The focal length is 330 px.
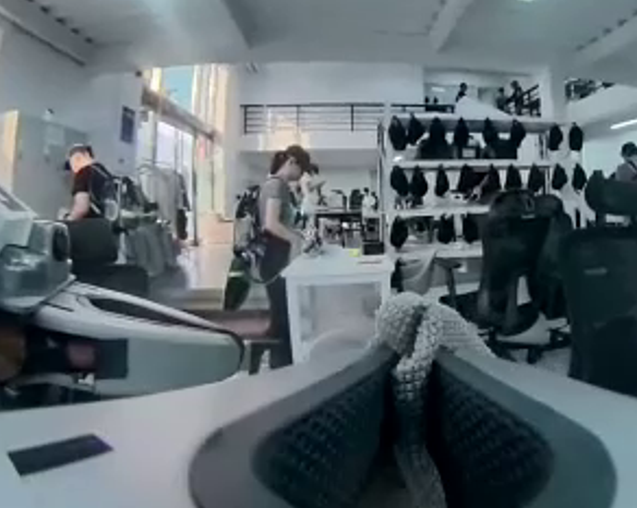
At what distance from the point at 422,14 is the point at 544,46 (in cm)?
166.9

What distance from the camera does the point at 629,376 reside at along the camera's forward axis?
2.125 feet

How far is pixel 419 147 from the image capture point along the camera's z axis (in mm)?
2609

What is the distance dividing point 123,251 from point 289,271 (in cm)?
248.9

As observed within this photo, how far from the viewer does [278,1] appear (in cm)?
240.0

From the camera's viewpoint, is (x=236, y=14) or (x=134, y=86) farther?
(x=134, y=86)

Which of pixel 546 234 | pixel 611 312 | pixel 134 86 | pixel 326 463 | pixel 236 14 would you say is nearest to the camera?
pixel 326 463

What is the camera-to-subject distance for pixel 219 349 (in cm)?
17.9

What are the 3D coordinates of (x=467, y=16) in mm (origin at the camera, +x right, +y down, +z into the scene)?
(1294, -2205, 2317)

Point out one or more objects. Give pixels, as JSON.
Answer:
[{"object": "cloth", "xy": [411, 330]}]

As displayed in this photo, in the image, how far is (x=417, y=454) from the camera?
10.9 cm

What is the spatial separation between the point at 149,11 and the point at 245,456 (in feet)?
11.85

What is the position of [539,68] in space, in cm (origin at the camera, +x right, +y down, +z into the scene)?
(247.6, -209.9, 278.6)

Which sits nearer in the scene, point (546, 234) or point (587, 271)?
point (587, 271)

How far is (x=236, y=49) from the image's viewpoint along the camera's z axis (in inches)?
117.47

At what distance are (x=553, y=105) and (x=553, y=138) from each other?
0.85 metres

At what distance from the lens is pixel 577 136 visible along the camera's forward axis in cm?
238.5

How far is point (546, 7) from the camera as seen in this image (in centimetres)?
193.6
